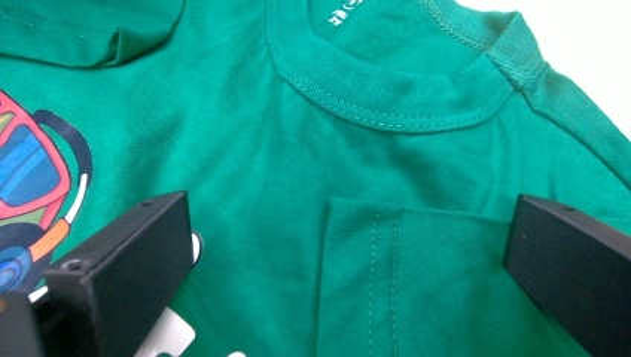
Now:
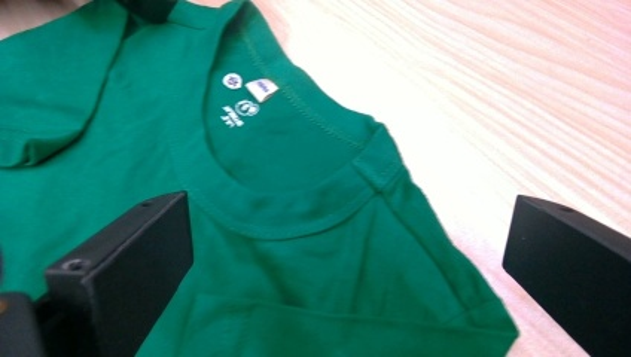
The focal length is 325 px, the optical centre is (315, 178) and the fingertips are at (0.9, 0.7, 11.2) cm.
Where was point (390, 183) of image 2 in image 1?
[531, 79]
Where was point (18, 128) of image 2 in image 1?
[96, 27]
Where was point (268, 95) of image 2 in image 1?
out of view
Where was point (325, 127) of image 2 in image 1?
[439, 20]
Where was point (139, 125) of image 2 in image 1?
[235, 26]
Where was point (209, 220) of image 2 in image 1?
[325, 117]
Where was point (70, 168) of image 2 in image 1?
[160, 70]
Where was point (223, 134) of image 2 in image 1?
[335, 35]
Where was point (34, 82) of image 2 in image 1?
out of view
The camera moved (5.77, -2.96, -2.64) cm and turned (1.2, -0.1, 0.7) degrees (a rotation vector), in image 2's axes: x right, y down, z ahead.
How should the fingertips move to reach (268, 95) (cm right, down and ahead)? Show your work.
In image 1: out of view, so can't triangulate
Depth by eye ≈ 17.2 cm
Right of the camera = (x - centre x) * depth / focal length = (268 - 315) * 17.2 / 325 = -2.5 cm
Down from the camera = (y - centre y) * depth / focal length = (95 - 178) * 17.2 / 325 = -4.4 cm
Offset = (right, down, depth) - fingertips = (-2.5, -4.4, 17.2) - (0.9, 0.7, 11.2) = (-3.4, -5.1, 6.0) cm
Between the fingers? no
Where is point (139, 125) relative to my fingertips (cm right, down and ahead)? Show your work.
In image 1: (235, 26)
Lens distortion: small
Corrected for the turn = (235, 26) rotated by (-1.2, 0.1, -0.7) degrees = (235, 35)
Shift in x = 235 - 139 = 96 px
Pixels from centre = 235 - 315 = -80 px
Depth = (focal length * move right - pixels from centre * move ahead) / shift = (325 * 5.77 - (-80) * (-2.64)) / 96 = (1875.25 - 211.2) / 96 = 1664.05 / 96 = 17.3 cm
Right of the camera = (x - centre x) * depth / focal length = (139 - 315) * 17.3 / 325 = -9.4 cm
Down from the camera = (y - centre y) * depth / focal length = (125 - 178) * 17.3 / 325 = -2.8 cm
Offset = (right, down, depth) - fingertips = (-9.4, -2.8, 17.3) - (0.9, 0.7, 11.2) = (-10.3, -3.5, 6.1) cm
Between the fingers? no
